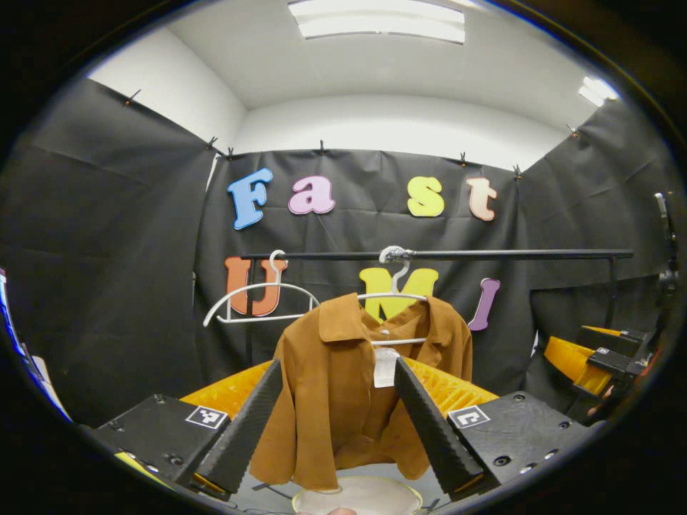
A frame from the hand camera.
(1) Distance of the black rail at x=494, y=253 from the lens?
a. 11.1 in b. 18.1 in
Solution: a.
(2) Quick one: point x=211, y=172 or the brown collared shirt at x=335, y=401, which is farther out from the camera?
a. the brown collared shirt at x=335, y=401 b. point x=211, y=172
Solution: b.
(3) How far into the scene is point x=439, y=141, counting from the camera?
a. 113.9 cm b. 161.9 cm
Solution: b.
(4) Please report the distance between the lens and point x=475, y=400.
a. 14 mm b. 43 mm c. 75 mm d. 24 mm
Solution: c.
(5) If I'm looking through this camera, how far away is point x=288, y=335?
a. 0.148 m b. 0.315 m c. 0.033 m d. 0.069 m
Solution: b.
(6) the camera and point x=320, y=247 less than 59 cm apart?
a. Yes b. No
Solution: b.
